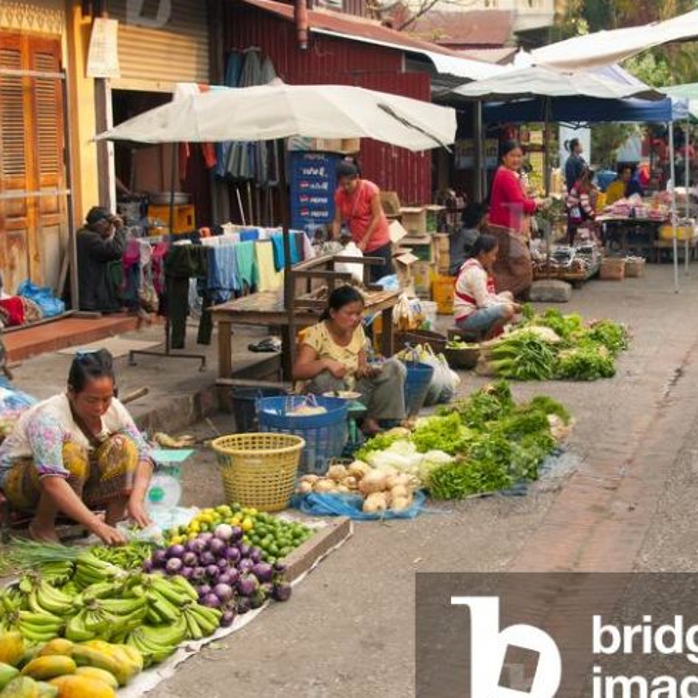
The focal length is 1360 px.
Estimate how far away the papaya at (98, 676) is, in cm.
519.5
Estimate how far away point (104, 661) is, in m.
5.355
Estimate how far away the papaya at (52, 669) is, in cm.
517.6
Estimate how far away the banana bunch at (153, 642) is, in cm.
566.4
